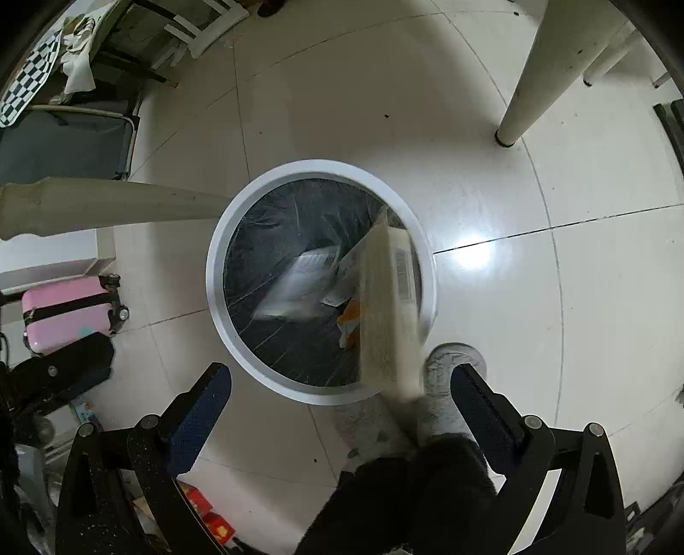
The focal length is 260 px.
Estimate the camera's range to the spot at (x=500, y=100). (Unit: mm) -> Maybe 303 millimetres.
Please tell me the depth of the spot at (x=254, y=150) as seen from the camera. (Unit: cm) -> Somewhere near 46.7 centimetres.
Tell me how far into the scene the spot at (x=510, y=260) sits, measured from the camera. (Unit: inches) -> Approximately 13.9 inches.
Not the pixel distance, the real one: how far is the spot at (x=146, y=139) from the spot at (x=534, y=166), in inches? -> approx 41.6 inches
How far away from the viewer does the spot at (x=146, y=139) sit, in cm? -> 59.7 centimetres, roughly.
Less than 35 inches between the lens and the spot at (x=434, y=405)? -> Yep.
